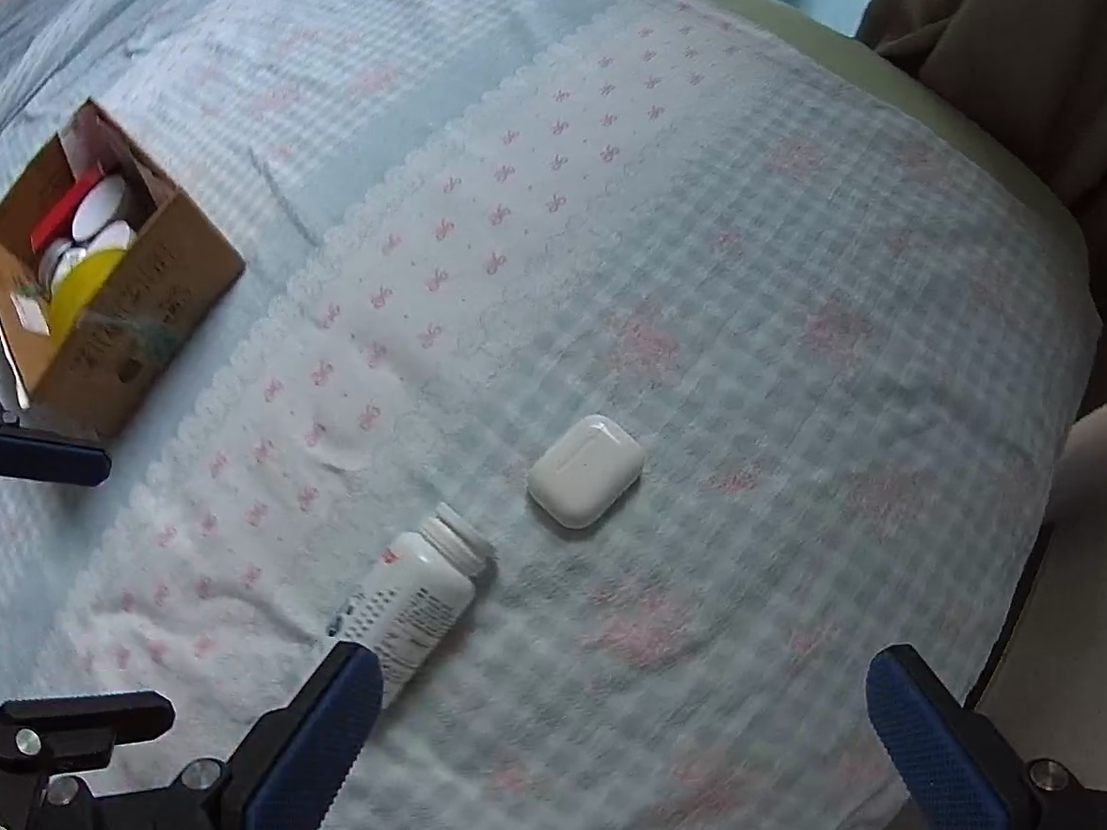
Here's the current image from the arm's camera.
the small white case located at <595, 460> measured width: 56 mm
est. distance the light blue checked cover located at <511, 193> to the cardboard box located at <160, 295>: 248 mm
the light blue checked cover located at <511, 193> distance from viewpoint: 342 mm
